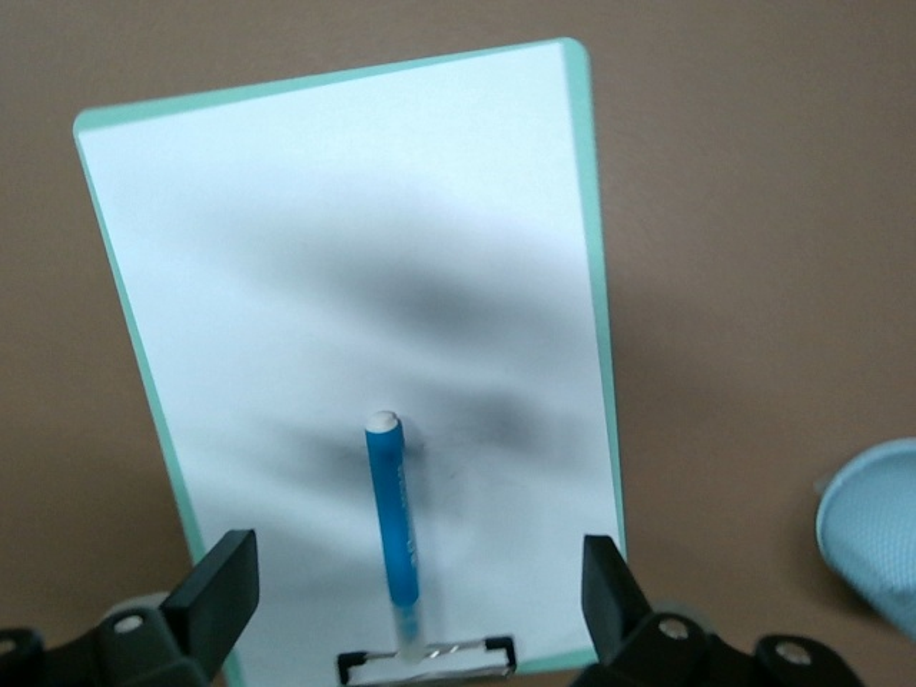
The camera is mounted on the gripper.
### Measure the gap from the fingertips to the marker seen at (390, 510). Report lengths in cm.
10.2 centimetres

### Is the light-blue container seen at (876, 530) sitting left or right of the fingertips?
Right

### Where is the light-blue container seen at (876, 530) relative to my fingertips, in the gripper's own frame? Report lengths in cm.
19.4 centimetres right, 3.0 centimetres down and 7.3 centimetres forward

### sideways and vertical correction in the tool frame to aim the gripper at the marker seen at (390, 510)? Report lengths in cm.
2.2 centimetres left and 2.9 centimetres down

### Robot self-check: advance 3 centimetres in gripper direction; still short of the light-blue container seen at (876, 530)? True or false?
True

